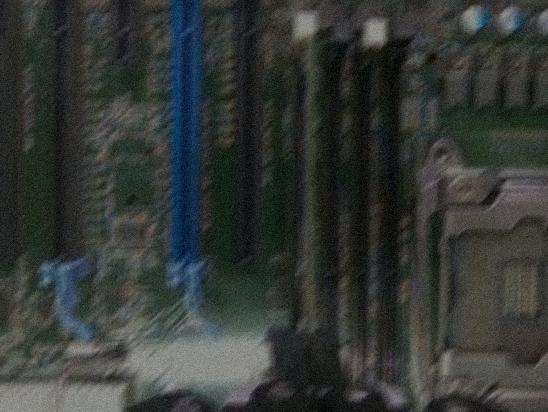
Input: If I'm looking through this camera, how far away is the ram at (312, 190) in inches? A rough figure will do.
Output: 8 inches.
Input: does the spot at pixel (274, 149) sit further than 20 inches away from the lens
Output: No.
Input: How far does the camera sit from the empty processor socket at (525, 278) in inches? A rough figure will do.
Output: 8 inches.
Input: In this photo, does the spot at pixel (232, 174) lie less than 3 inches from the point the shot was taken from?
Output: No.
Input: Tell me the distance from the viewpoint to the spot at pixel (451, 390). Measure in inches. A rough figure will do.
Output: 8 inches.
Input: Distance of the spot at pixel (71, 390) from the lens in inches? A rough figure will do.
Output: 8 inches.
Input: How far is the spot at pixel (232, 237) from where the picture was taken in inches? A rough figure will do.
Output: 8 inches.
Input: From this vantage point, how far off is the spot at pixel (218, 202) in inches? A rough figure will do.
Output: 8 inches.
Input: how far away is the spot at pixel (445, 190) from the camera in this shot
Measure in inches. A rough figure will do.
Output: 8 inches.
